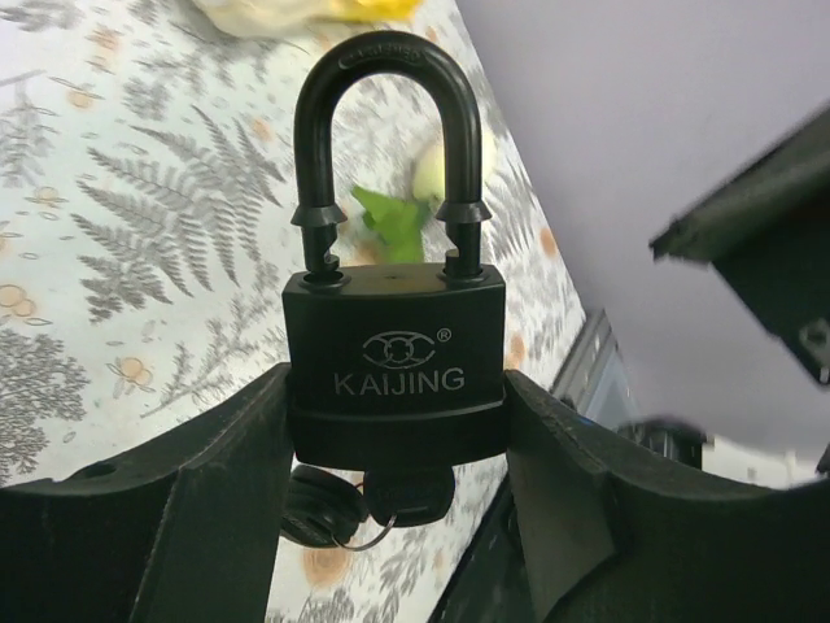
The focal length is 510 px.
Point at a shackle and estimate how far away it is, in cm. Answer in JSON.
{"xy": [367, 55], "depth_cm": 10.4}
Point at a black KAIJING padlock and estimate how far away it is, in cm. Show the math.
Position in the image: (396, 347)
Edge pixels: (380, 33), (403, 466)
Size in the image = √((403 - 380)² + (466 - 33)²) = 434 px
Physical size ≈ 9.8 cm
Depth = focal length · physical size / size in the image = 510 · 9.8 / 434 = 11.5 cm
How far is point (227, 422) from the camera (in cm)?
9.8
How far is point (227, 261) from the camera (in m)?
0.303
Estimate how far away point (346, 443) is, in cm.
12.6
